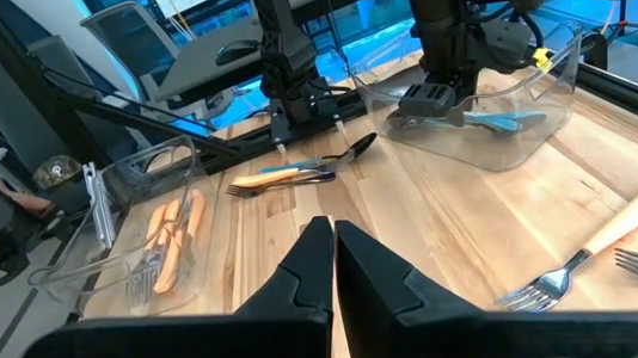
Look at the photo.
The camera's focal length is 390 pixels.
> Please tell me whether the spot at (496,283) or the spot at (281,0) is farther from the camera. Reply in plain English.
Comparing the spot at (496,283) with the spot at (281,0), the object at greater depth is the spot at (281,0).
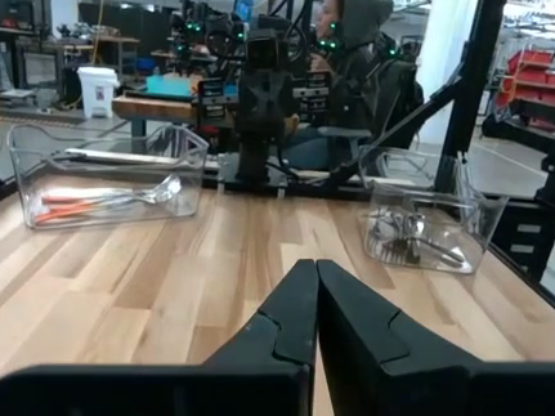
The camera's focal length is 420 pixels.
> Please tell me whether the spot at (327,410) or the spot at (36,173) is farther from the camera. Reply in plain English.
Comparing the spot at (327,410) with the spot at (36,173), the object at greater depth is the spot at (36,173).
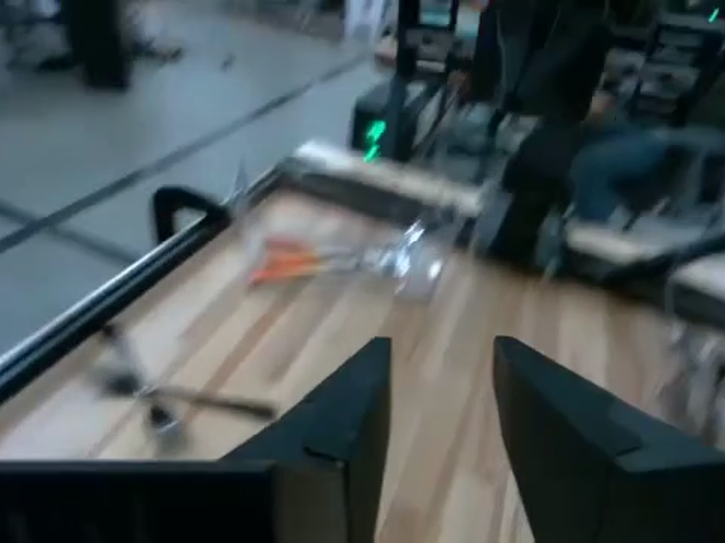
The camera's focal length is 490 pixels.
> Please tell me whether the spot at (378,481) or the spot at (378,127) is farther from the camera. Reply in plain English.
Comparing the spot at (378,481) with the spot at (378,127), the object at greater depth is the spot at (378,127).
